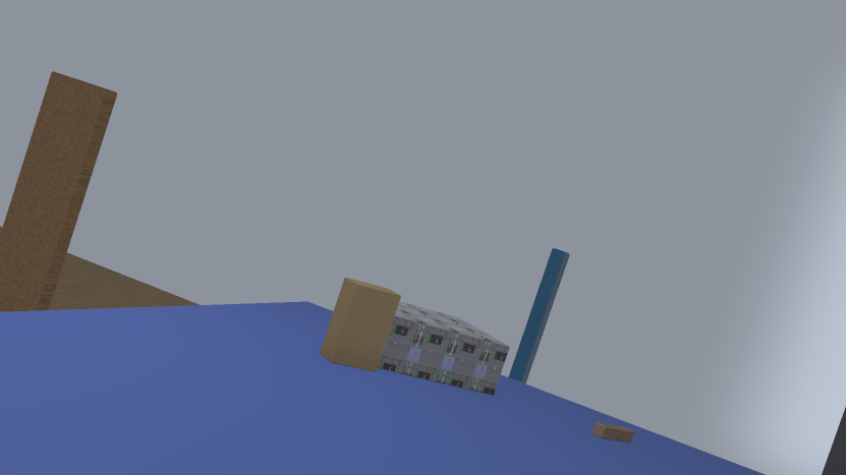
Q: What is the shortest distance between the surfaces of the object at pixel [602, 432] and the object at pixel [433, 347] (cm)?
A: Approx. 14.6 cm.
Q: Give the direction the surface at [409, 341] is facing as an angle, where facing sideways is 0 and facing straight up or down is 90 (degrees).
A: Approx. 0°.
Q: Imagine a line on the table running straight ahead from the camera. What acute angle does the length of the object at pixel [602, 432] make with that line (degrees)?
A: Approx. 53°.
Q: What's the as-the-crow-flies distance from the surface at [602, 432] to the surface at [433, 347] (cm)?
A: Approx. 25.9 cm.
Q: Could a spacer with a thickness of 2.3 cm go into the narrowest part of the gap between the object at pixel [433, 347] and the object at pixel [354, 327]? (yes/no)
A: No.
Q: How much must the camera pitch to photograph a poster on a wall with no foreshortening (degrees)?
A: Approx. 2°.
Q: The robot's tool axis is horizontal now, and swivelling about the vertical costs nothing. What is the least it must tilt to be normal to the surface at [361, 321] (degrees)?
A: Approx. 0°.
